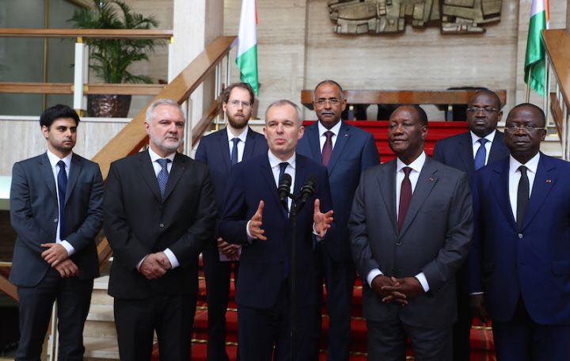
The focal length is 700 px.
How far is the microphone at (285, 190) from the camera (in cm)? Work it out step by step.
Edge pixels: (288, 174), (285, 210)
Physical size parallel to the image plane ≈ 15.2 cm
Size in the image = √((288 − 285)² + (210 − 174)²) = 36 px
Distance = focal length × physical size / size in the image = 700 × 15.2 / 36 = 295.6 cm
